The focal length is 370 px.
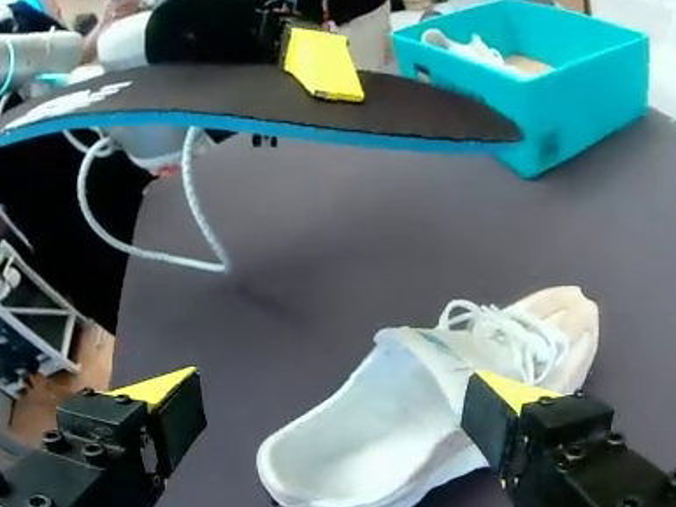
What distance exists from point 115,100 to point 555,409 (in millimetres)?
168

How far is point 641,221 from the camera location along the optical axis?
0.321m

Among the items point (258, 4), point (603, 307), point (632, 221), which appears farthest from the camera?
point (632, 221)

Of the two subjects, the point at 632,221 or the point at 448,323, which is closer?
the point at 448,323

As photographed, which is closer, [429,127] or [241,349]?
[429,127]

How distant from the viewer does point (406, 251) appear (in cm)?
42.6

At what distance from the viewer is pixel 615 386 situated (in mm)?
237

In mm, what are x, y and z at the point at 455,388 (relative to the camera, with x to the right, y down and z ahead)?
(53, 61, 153)

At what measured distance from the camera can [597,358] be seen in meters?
0.261

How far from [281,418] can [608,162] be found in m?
0.515

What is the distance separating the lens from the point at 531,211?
39.7cm

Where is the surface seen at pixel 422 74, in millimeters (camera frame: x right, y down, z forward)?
(143, -301, 561)

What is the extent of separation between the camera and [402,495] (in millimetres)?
188

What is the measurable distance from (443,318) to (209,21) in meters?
0.238

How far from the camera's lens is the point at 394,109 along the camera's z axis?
0.137 meters

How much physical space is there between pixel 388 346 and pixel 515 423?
0.509 feet

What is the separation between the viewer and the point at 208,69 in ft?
0.492

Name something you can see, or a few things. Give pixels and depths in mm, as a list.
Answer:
- insole (258,106): 117 mm
- shoe (415,409): 236 mm
